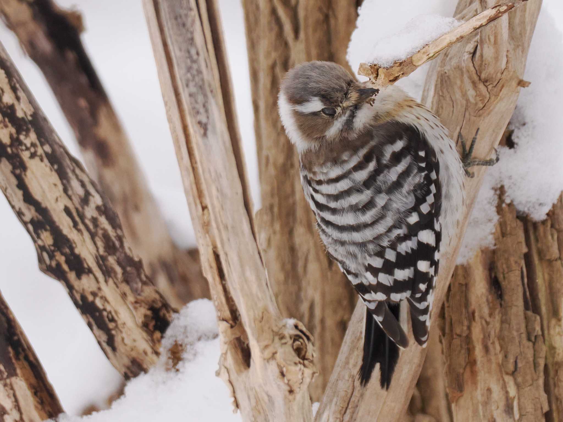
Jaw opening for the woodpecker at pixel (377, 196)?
Approximately 6.5 cm.
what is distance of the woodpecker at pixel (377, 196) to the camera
Approximately 25.3 cm.
